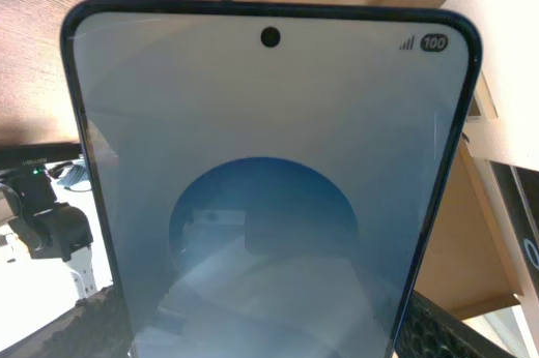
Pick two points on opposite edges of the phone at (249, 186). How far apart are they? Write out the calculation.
Real span ≈ 7.7 cm
Edges: (93, 185), (442, 189)
Apparent span = sqrt((442 - 93)^2 + (189 - 185)^2) = 349 px
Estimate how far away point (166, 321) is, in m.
0.09
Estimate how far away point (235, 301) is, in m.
0.09
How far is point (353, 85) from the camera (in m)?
0.07
